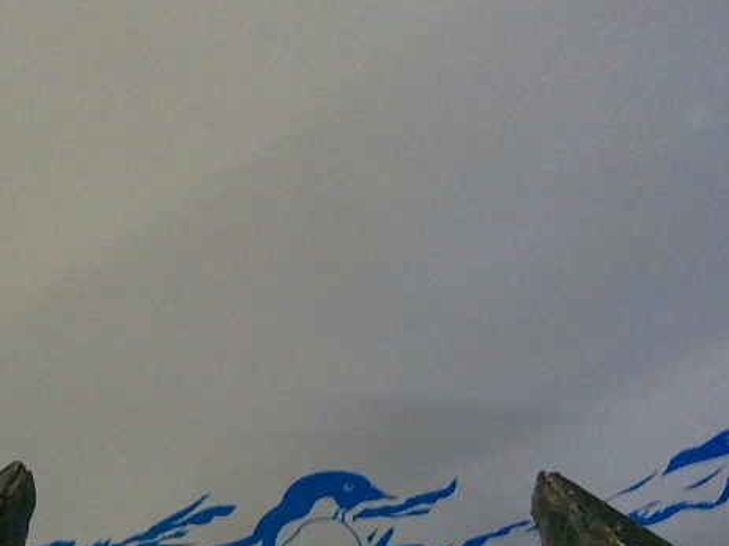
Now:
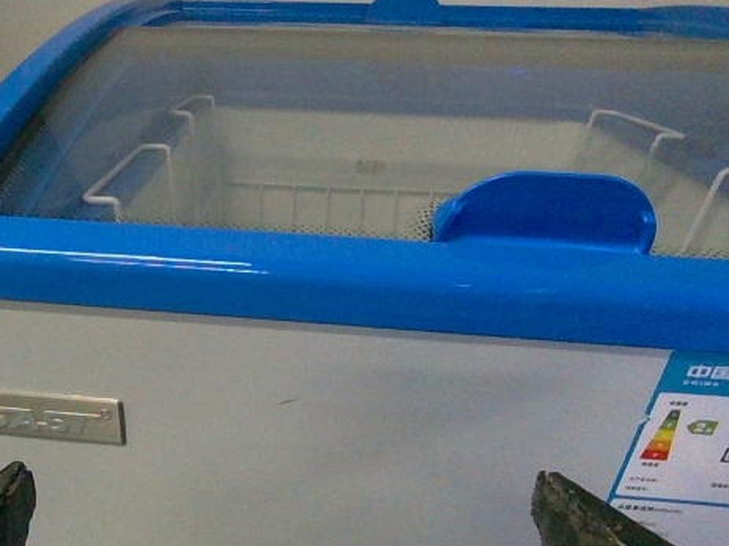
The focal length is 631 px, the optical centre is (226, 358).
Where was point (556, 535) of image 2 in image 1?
on the gripper
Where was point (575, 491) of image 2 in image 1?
on the gripper
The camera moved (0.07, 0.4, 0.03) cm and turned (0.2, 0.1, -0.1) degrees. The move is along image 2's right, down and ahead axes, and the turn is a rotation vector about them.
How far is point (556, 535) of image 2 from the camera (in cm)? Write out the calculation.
Same point in image 1: it moves with the camera, so can't triangulate
Depth by eye ≈ 9.3 cm
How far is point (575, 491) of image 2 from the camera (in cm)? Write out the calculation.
Same point in image 1: it moves with the camera, so can't triangulate
Depth by eye ≈ 9.1 cm
